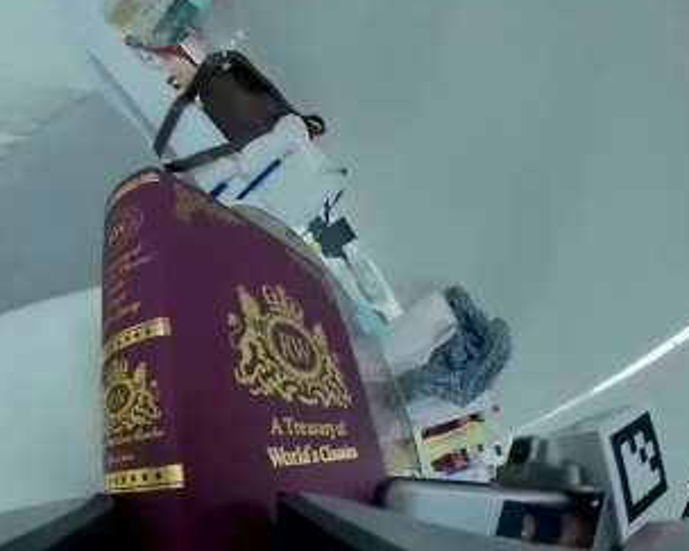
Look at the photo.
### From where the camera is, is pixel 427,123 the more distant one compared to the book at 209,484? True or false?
true

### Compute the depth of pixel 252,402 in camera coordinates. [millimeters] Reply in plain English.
Pixel 252,402 is at a depth of 107 millimeters.

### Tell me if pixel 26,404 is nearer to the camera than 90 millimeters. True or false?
false

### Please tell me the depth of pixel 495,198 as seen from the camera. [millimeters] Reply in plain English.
The camera is separated from pixel 495,198 by 998 millimeters.

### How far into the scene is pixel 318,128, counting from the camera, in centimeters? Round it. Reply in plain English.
Pixel 318,128 has a depth from the camera of 93 centimeters.

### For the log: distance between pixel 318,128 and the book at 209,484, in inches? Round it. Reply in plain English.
distance from pixel 318,128 to the book at 209,484 is roughly 38 inches

